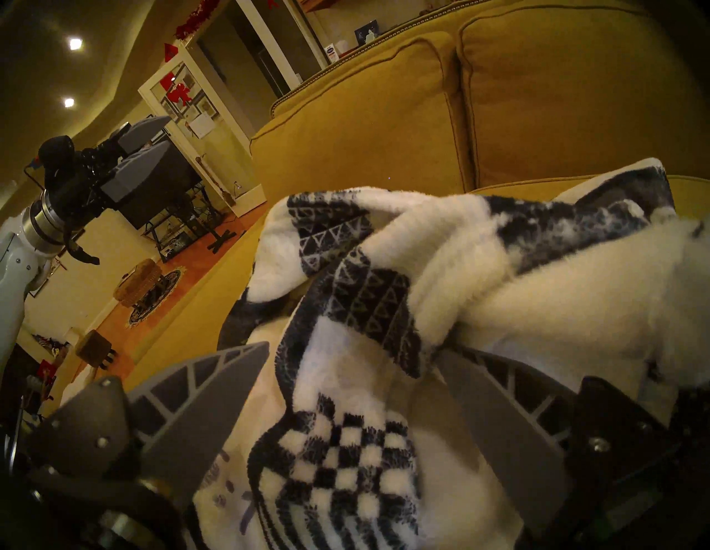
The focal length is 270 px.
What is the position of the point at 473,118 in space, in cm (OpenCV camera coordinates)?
(21.9, -27.1, 44.2)

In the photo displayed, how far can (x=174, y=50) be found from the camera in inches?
99.64

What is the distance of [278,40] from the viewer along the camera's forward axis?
158.6 cm

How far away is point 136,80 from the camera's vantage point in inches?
117.63

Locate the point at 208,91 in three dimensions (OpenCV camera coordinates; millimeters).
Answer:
(-1626, -2092, 2782)

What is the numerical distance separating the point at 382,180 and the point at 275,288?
42.9 centimetres

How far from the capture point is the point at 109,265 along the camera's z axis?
381.5cm

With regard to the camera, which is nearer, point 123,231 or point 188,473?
point 188,473

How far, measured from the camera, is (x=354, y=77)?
0.518 meters

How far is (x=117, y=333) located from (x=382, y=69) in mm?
4119

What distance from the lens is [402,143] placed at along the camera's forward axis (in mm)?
493

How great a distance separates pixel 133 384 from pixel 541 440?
2.186 feet

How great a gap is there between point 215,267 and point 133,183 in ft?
2.026

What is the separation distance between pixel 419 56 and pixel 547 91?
0.229m

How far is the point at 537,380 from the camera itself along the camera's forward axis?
0.234ft

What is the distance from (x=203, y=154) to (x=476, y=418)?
4.146 meters

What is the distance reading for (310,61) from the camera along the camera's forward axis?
1.866m

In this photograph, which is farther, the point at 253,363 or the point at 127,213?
the point at 127,213

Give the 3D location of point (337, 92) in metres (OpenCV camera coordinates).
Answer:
(-0.026, -0.387, 0.548)

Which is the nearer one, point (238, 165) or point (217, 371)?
point (217, 371)

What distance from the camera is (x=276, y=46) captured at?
1459 mm

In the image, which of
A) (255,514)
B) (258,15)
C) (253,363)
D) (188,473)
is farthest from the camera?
(258,15)

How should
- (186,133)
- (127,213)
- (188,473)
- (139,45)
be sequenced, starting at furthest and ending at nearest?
(127,213) → (186,133) → (139,45) → (188,473)
